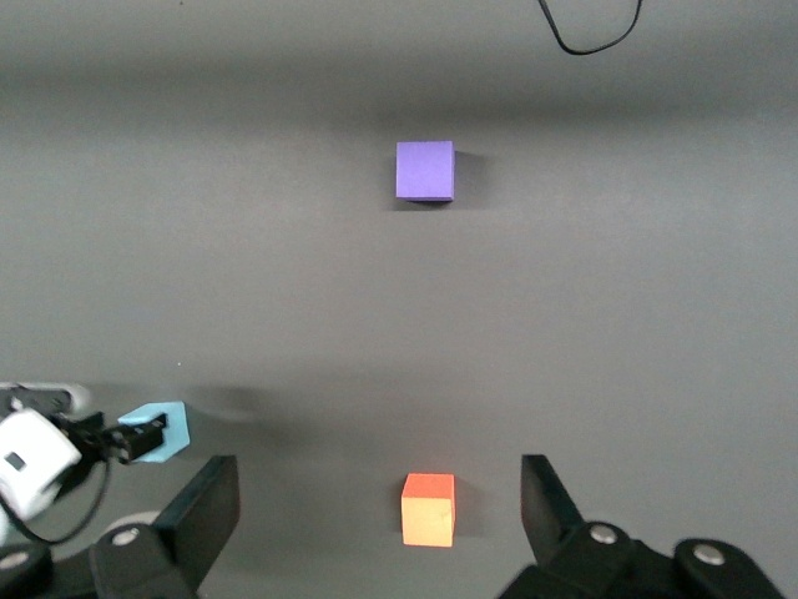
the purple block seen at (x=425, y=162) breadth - 61 mm
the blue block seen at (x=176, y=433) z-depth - 655 mm
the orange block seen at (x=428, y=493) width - 63 mm
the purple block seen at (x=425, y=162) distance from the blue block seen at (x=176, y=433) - 488 mm
